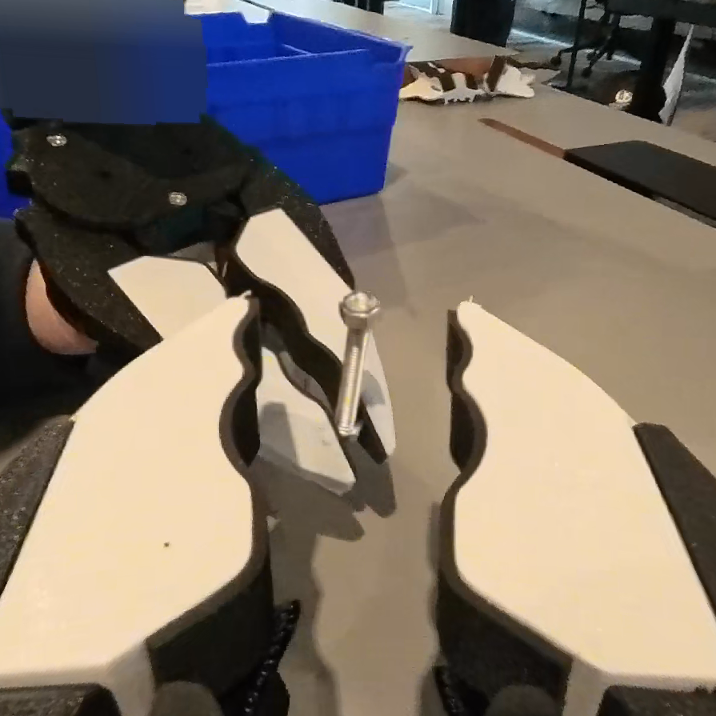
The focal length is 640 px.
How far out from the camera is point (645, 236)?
44.1cm

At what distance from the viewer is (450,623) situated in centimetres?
7.3

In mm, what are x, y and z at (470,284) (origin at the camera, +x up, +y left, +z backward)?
(43, -64, -375)

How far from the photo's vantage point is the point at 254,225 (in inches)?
8.43

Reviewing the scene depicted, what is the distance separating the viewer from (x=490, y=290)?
370mm

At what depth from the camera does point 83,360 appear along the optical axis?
0.882ft

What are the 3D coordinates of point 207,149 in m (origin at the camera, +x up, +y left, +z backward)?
(0.072, 0.053, -0.223)

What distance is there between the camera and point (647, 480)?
83 millimetres

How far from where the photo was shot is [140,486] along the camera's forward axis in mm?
81

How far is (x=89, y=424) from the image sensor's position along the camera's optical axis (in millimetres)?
91

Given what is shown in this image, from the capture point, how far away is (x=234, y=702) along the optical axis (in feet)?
0.57

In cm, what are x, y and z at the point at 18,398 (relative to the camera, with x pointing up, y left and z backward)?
(-1.7, 14.3, -26.9)
